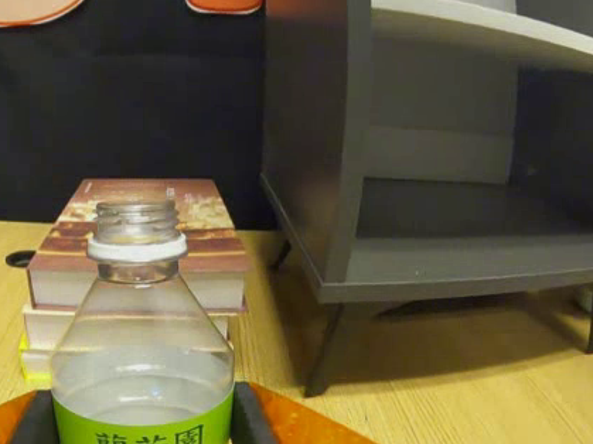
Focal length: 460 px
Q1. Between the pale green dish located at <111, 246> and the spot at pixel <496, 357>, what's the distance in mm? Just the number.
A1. can't see any pale green dish

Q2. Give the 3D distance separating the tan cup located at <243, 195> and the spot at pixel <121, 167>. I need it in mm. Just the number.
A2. tan cup not visible

